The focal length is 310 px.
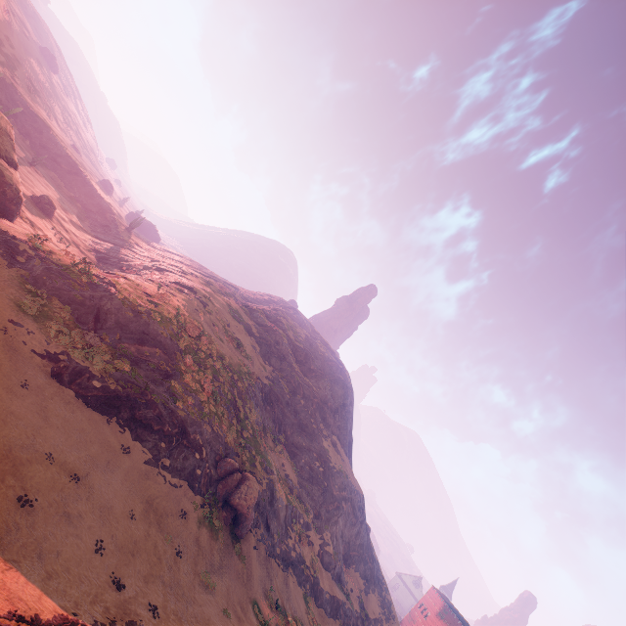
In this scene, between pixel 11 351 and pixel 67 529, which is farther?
pixel 11 351

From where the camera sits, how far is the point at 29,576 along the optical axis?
9.64 m

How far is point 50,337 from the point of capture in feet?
59.4

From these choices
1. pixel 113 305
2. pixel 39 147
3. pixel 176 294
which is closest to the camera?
pixel 113 305

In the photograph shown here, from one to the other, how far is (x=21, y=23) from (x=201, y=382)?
96125mm

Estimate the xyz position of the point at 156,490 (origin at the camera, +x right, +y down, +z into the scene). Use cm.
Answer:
(-951, 1076, 1897)

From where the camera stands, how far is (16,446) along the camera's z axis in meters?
12.6

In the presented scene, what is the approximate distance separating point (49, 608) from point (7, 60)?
86.0 meters

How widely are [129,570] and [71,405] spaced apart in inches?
351

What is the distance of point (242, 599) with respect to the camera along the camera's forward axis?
65.7ft

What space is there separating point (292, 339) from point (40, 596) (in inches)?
2000

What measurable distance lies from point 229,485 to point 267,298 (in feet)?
180

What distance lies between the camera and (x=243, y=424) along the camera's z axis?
31.9m

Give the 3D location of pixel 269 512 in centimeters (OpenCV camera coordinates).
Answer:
(-405, 1854, 2916)

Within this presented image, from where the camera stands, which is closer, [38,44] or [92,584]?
[92,584]

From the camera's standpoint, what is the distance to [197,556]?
18703mm

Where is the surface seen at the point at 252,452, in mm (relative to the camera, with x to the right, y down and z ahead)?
(-5955, 13798, 30984)

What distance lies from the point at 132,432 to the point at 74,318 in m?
8.49

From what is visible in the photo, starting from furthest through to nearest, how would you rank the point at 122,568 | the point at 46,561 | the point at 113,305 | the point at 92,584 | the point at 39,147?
the point at 39,147, the point at 113,305, the point at 122,568, the point at 92,584, the point at 46,561

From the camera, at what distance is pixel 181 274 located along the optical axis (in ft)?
161

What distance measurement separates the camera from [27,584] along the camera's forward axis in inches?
368

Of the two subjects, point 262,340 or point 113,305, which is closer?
point 113,305

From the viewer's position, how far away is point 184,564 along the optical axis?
17.1m
